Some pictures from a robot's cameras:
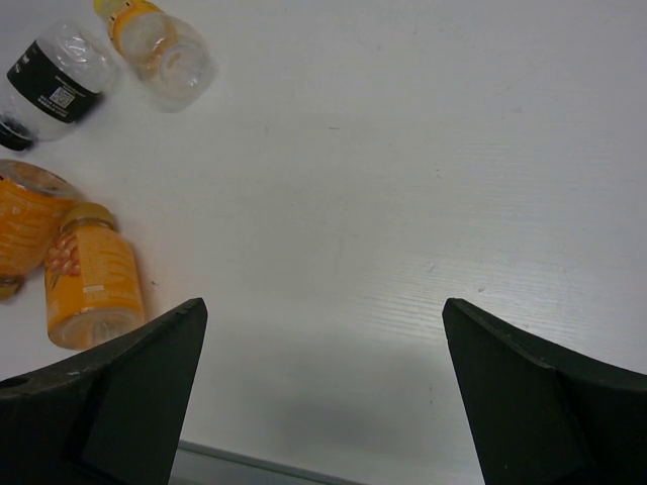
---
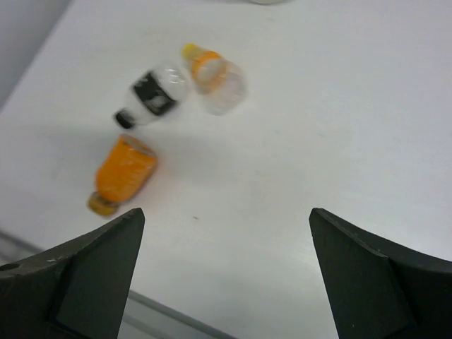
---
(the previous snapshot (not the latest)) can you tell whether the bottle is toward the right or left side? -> left
